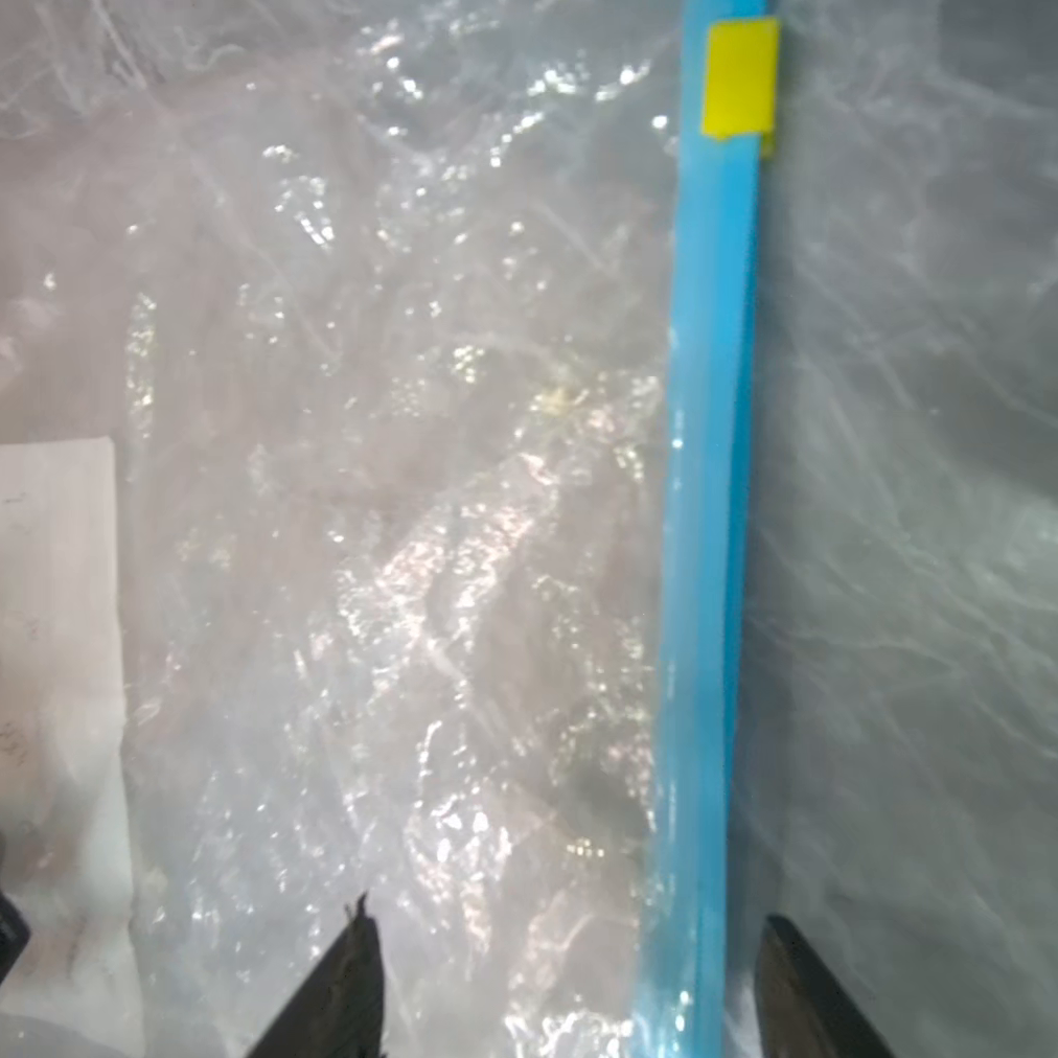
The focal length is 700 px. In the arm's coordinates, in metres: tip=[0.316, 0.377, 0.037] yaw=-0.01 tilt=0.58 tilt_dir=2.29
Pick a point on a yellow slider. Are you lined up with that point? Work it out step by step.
Yellow slider: pixel (740, 82)
Where the gripper would land: (627, 884)
Error right in the picture ≈ 0.019 m
Error up in the picture ≈ 0.110 m
Picture right, in the arm's axes = (cos(yaw), sin(yaw)) = (cos(-0.01), sin(-0.01)) = (1.000, -0.010)
Picture up, in the arm's axes = (-sin(yaw), cos(yaw)) = (0.010, 1.000)
Move = error right * picture right + error up * picture up = 0.019 * (1.000, -0.010) + 0.110 * (0.010, 1.000) = (0.020, 0.110) m
New position = tip + move = (0.316, 0.377) + (0.020, 0.110) = (0.336, 0.487) m
Length of the move = sqrt(0.020^2 + 0.110^2) = 0.112 m
Lined up (within 0.02 m)? 0.112 >= 0.02, so no
